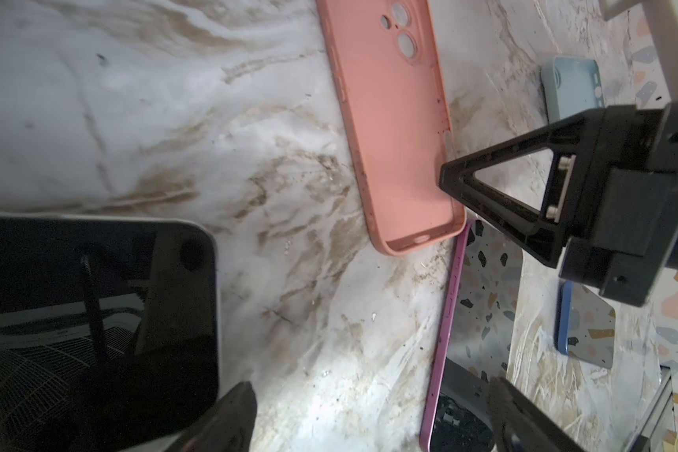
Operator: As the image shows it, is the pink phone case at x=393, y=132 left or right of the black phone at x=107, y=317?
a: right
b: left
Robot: a
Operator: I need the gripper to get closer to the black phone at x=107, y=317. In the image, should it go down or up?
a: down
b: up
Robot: b
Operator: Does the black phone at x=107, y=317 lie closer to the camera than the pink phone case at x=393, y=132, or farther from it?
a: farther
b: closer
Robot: b
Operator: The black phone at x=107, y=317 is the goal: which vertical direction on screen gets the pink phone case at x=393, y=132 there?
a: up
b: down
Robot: b
